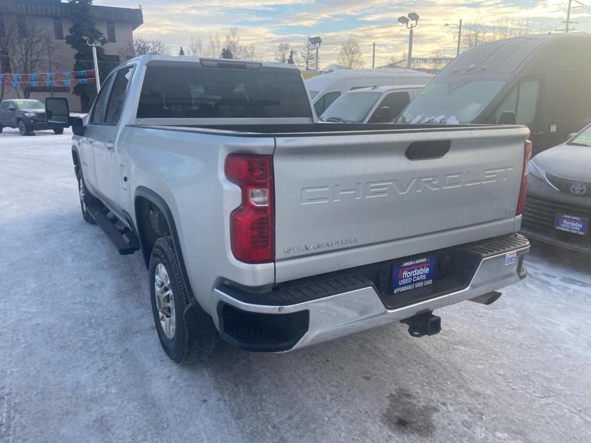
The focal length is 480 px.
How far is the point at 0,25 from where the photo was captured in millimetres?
43031

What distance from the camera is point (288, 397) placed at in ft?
9.78

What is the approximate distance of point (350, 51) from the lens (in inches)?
2731

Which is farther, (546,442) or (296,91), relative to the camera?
(296,91)

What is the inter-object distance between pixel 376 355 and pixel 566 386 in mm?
1214

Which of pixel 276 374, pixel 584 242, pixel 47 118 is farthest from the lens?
pixel 47 118

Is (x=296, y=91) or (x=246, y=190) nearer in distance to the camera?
(x=246, y=190)

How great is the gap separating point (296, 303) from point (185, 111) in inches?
107

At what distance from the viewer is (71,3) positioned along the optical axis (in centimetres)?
4472

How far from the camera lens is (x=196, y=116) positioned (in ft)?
14.6

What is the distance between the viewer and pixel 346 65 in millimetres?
69938

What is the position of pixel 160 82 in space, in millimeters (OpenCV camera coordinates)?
(-1206, -1242, 4273)

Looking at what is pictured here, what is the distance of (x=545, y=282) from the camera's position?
468cm

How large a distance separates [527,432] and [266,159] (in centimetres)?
207

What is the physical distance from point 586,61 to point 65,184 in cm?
1007

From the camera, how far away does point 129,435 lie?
2639 millimetres

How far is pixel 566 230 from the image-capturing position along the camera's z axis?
16.1ft

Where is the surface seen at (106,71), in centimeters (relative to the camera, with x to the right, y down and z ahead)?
(-1740, -1381, 4400)

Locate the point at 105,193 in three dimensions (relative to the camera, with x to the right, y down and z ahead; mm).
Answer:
(-2035, -301, 5125)

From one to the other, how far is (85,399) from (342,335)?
1659mm

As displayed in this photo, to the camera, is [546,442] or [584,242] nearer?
[546,442]

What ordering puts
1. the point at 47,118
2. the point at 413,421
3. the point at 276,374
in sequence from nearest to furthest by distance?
1. the point at 413,421
2. the point at 276,374
3. the point at 47,118

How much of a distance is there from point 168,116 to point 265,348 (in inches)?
106
